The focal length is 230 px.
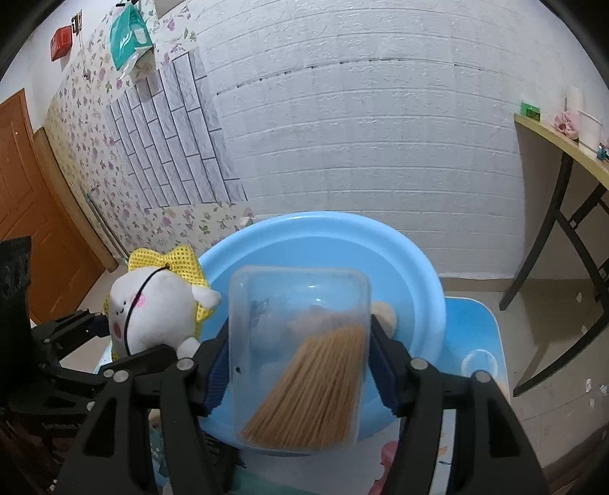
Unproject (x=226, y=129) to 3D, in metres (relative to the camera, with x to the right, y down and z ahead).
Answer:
(-0.239, -0.398, 0.628)

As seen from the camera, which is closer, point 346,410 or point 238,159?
point 346,410

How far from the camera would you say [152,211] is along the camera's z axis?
991 mm

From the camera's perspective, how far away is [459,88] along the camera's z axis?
369mm

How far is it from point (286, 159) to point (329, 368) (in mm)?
669

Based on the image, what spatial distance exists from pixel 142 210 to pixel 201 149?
60.0 cm

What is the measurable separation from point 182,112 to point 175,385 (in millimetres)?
837

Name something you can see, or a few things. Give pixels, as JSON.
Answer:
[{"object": "clear rounded-rectangular plastic box", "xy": [301, 343]}, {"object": "orange door", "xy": [27, 198]}]

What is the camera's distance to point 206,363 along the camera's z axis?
0.076 meters

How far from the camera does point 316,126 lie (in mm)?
567

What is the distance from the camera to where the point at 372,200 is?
683 millimetres

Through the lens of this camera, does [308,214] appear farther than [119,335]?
Yes

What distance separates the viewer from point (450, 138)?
1.553 ft

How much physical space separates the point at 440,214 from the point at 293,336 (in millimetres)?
718

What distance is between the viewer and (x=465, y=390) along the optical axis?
0.061 metres

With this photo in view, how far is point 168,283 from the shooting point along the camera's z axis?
0.438ft

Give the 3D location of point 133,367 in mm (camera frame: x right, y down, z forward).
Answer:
(-98, 63, 97)
